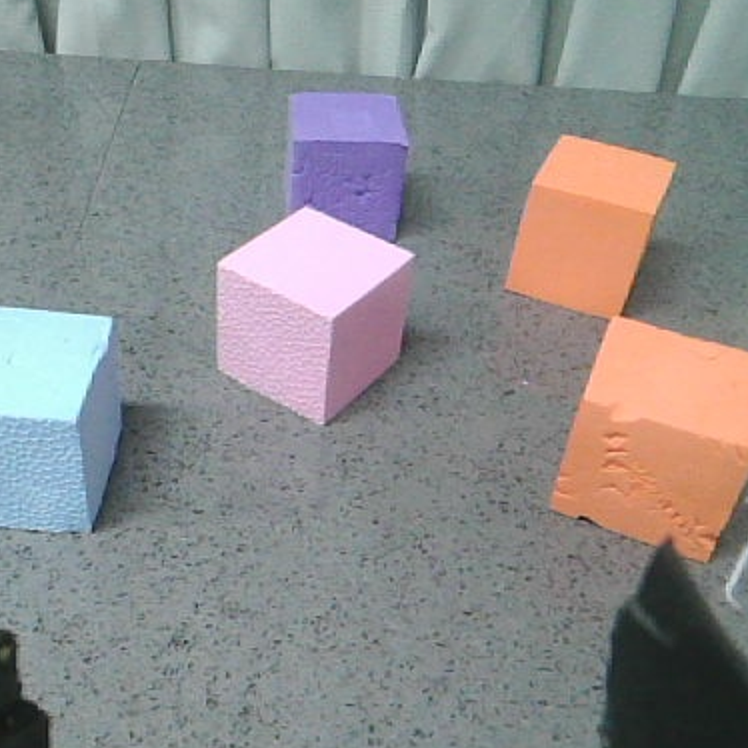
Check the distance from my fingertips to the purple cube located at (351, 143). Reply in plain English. The gap from the gripper tips to the purple cube located at (351, 143) is around 420 millimetres.
